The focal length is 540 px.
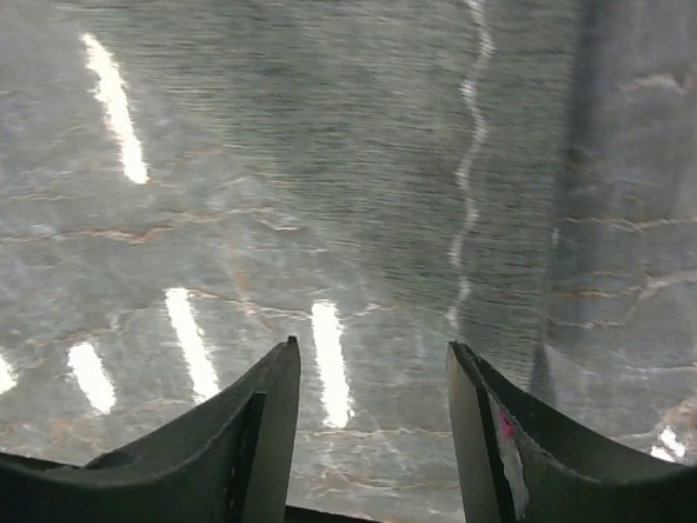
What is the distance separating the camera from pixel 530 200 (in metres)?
0.157

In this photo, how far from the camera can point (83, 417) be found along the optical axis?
289 mm

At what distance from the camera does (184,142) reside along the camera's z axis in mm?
177

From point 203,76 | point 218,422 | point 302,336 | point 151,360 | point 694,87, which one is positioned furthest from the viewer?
point 151,360

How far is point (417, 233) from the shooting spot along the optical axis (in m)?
0.173

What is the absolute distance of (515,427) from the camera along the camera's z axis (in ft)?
0.277

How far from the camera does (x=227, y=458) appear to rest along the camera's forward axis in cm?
7.8

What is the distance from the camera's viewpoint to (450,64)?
141 mm

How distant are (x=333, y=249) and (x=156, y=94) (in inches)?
2.87

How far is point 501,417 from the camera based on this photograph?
0.089m

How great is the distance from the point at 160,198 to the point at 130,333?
77 mm

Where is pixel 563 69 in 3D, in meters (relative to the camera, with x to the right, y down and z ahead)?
(0.055, -0.049, 0.135)

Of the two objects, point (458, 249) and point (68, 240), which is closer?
point (458, 249)

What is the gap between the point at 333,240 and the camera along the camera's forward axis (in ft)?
0.601

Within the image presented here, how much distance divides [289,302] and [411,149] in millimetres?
79

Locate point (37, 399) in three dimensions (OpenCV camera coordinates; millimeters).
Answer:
(-163, 73, 290)

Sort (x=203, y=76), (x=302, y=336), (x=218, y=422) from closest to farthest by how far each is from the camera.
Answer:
(x=218, y=422) < (x=203, y=76) < (x=302, y=336)

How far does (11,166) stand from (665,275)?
0.225 metres

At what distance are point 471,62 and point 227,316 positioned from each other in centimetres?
13.4

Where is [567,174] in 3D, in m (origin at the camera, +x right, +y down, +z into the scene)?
(0.062, -0.025, 0.149)

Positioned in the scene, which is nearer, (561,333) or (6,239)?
(561,333)

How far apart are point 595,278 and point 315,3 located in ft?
0.377
